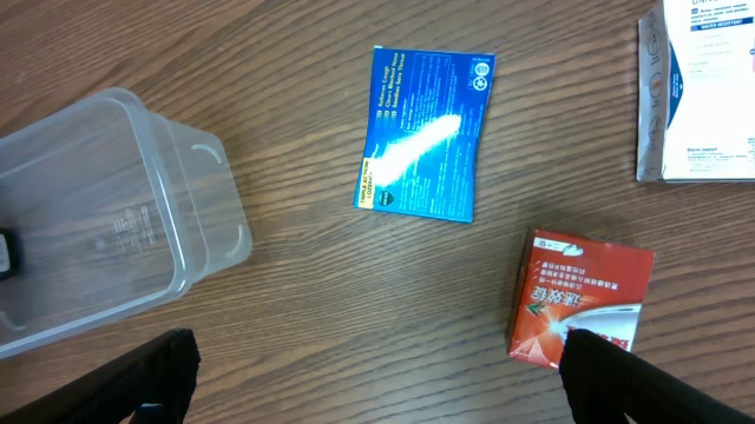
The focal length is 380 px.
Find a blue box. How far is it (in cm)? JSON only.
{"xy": [431, 84], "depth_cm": 25.3}
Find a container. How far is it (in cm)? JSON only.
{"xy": [124, 219], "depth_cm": 34.5}
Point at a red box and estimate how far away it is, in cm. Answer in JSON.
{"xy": [583, 275], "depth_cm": 23.6}
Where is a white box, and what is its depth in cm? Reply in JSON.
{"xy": [696, 130], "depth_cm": 21.5}
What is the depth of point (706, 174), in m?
0.214
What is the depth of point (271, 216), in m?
0.314
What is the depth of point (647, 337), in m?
0.257
